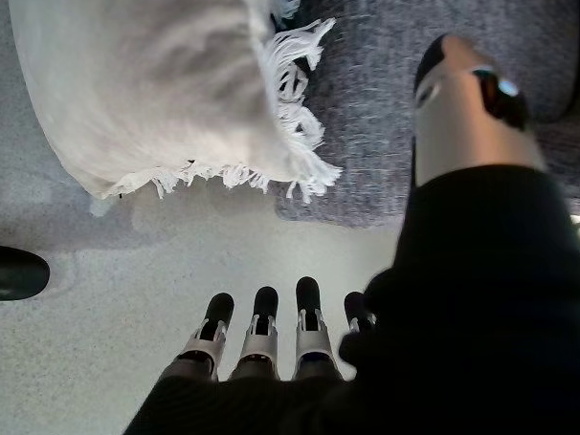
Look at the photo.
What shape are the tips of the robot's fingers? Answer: Rounded
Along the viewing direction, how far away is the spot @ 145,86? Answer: 7.8 in
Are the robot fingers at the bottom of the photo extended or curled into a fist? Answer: The fingers at the bottom are extended.
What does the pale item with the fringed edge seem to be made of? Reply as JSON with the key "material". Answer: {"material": "fabric"}
